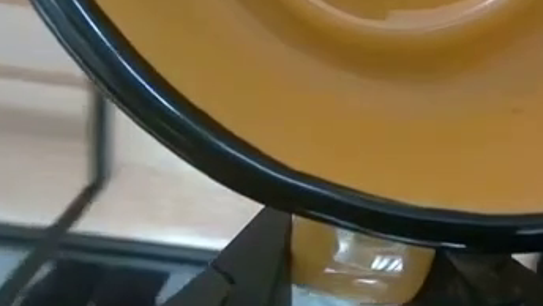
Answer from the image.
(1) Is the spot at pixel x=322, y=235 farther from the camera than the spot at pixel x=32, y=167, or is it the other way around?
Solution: the spot at pixel x=32, y=167
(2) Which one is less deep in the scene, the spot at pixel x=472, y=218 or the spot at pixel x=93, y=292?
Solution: the spot at pixel x=472, y=218
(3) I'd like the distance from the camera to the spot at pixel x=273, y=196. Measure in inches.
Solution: around 2.9 in
